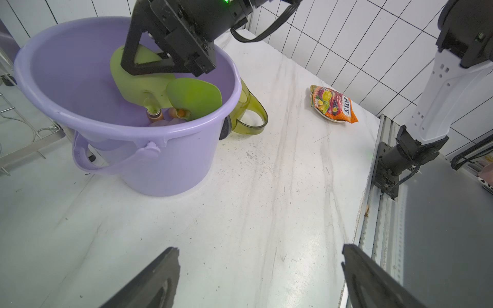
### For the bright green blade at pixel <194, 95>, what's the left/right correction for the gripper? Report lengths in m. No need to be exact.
0.07 m left

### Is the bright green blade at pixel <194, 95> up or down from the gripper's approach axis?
up

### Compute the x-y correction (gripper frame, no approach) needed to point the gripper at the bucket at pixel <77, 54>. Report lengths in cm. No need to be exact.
19 cm left, 10 cm up

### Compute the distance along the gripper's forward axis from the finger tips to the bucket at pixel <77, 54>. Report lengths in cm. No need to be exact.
~15 cm

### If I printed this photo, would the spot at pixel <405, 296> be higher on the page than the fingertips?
no

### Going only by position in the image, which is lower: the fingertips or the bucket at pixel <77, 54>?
the fingertips

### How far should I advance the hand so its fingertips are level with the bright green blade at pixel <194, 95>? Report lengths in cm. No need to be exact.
~14 cm

